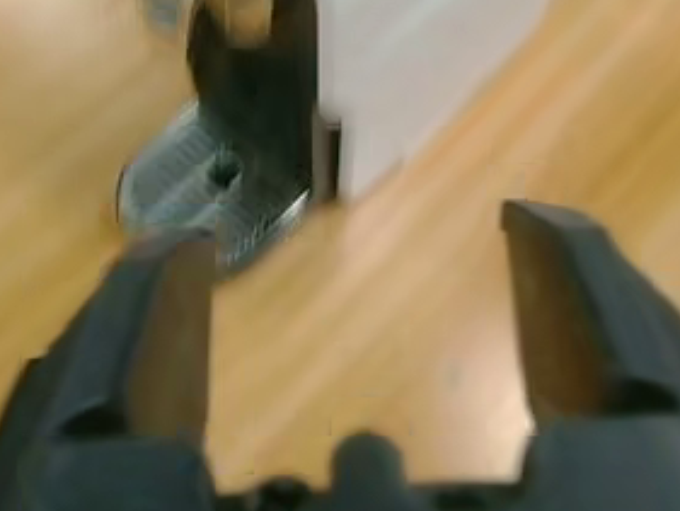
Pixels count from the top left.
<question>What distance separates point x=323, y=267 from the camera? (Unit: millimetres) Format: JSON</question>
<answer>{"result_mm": 388}</answer>
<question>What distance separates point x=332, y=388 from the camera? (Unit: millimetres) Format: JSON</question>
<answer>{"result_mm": 362}</answer>
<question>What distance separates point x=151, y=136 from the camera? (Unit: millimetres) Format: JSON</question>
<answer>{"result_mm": 413}</answer>
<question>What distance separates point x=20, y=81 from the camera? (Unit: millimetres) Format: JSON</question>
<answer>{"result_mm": 423}</answer>
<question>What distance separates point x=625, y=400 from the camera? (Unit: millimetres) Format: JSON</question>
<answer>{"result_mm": 74}</answer>
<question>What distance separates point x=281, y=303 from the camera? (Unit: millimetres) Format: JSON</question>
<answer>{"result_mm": 378}</answer>
